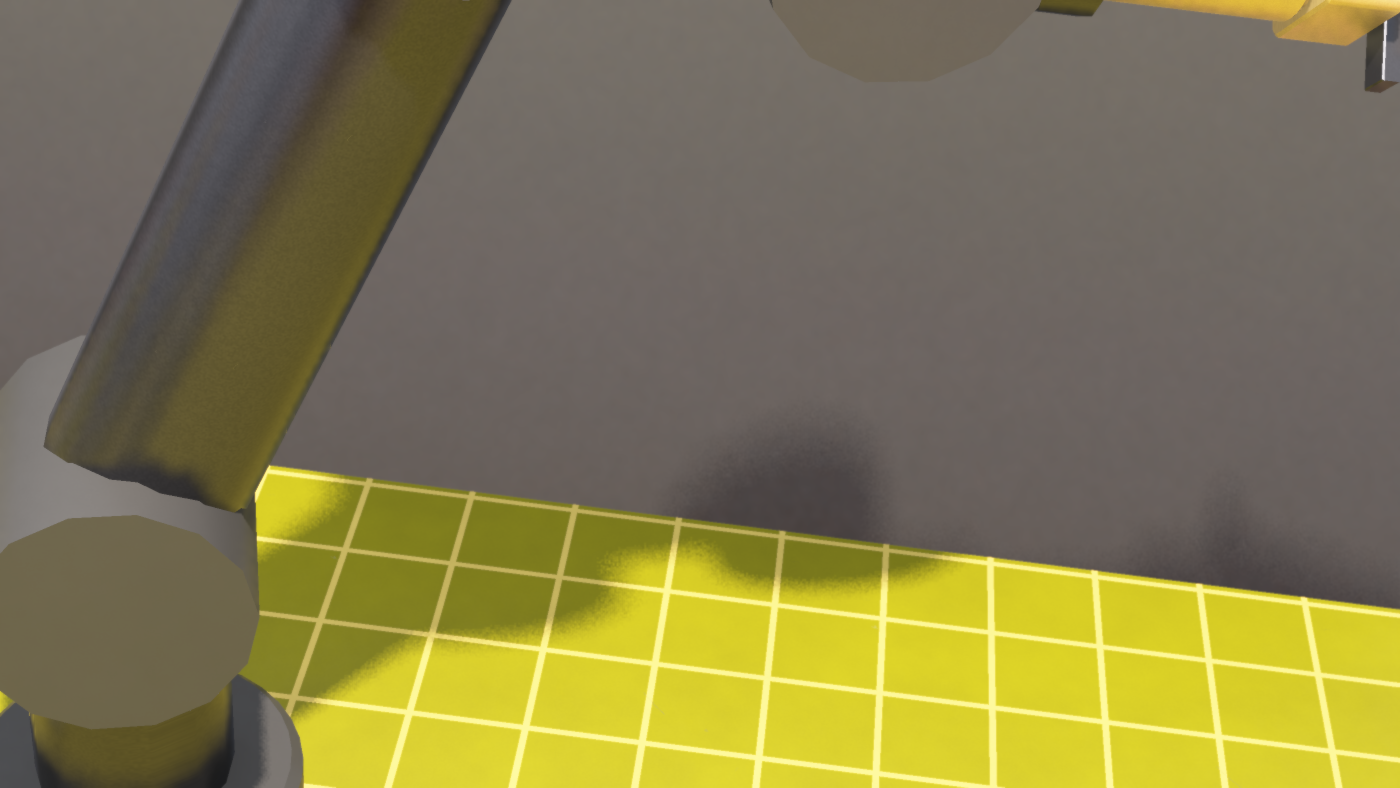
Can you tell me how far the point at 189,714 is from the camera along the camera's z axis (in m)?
0.761

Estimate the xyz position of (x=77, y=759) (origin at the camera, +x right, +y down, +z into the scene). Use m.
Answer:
(-0.207, 0.122, 0.761)

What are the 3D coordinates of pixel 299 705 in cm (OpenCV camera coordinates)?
(-15.4, 12.0, 88.3)

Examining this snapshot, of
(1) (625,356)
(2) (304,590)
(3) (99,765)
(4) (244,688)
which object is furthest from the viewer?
(1) (625,356)

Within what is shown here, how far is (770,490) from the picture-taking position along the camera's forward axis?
121.4 centimetres

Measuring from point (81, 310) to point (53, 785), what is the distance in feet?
1.506

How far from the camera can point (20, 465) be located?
0.710 meters

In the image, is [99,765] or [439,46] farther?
[99,765]

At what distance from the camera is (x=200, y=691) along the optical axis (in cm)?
72.8

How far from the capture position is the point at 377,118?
0.636 metres

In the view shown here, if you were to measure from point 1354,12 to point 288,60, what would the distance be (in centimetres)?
31.9

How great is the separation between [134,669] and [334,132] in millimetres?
195

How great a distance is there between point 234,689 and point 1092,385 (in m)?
0.500

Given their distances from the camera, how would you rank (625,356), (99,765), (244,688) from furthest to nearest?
(625,356) → (244,688) → (99,765)

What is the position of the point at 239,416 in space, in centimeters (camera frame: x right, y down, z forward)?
(-13.8, 0.7, 68.7)

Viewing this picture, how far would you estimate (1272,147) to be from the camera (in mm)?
1070

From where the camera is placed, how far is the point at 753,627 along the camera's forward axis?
943 mm

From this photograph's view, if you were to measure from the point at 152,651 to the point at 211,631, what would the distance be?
0.020 meters

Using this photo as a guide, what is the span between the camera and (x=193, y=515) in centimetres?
69.6

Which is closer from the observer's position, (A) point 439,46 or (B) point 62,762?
(A) point 439,46

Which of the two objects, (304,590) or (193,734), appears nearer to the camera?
(193,734)

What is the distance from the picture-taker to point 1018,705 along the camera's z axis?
0.918m

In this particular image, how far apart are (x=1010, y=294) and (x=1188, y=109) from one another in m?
0.130
